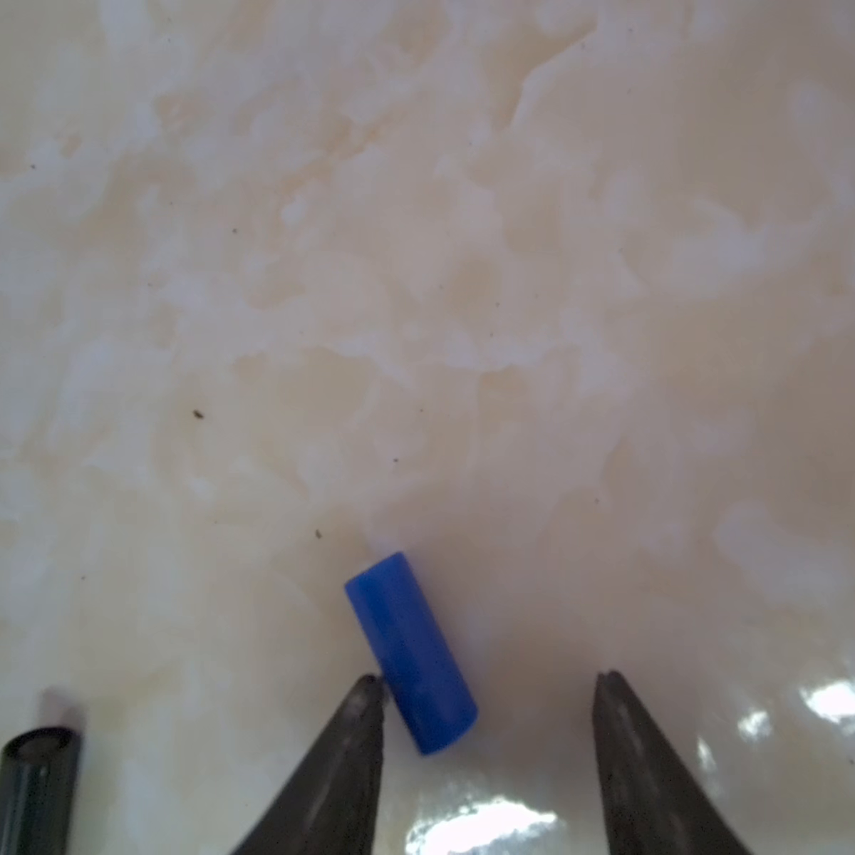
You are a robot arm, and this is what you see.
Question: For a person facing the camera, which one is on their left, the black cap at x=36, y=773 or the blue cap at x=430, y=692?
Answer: The blue cap

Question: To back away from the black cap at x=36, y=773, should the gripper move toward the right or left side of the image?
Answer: Right

